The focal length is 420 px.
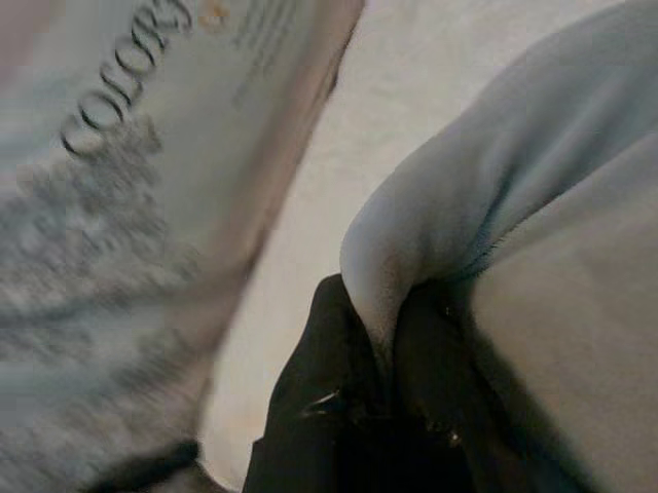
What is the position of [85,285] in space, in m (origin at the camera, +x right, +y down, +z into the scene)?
(-0.318, 0.052, 0.554)

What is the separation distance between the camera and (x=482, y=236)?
9.1 cm

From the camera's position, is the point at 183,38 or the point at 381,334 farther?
the point at 183,38

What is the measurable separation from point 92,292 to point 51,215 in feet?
0.363

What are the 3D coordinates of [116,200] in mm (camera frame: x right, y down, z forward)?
(-287, -61, 572)

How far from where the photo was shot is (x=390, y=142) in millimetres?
474

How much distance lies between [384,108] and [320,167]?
11.6 cm

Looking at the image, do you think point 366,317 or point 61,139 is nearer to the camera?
point 366,317

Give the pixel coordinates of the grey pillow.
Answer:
(535, 236)

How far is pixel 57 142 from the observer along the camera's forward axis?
0.538m

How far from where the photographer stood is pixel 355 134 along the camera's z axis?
1.769 feet

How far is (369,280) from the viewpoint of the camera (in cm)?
7.4

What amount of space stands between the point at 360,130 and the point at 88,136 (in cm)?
35.7

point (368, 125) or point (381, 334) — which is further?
point (368, 125)

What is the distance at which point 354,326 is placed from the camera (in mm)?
69

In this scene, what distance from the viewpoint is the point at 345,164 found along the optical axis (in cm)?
52.3

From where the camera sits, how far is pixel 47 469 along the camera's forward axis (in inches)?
20.71

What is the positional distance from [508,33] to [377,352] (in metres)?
0.446
